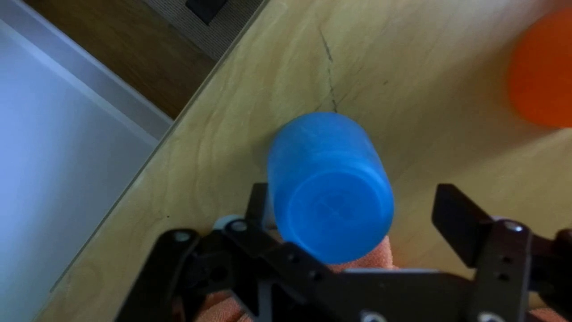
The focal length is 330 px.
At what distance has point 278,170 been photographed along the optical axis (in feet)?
0.56

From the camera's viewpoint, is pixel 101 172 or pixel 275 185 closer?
pixel 275 185

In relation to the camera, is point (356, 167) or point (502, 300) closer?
point (502, 300)

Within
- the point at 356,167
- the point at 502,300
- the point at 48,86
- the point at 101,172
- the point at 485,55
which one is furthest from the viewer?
the point at 48,86

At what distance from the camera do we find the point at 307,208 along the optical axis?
0.488 ft

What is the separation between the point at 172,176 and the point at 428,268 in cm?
20.7

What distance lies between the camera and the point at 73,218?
545 mm

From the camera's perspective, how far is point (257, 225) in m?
0.12

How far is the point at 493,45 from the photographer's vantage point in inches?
8.31

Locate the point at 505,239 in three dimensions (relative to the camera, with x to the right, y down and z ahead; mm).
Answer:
(70, 25, 106)

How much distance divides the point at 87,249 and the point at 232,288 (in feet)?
0.63

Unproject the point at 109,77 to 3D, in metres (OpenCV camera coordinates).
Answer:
(-0.531, -0.252, 0.976)

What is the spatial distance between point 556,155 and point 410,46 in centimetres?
13.2

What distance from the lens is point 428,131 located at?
0.743ft

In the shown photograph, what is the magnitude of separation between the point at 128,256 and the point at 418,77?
24.9cm

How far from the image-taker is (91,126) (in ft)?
2.39

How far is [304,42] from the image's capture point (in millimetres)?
211
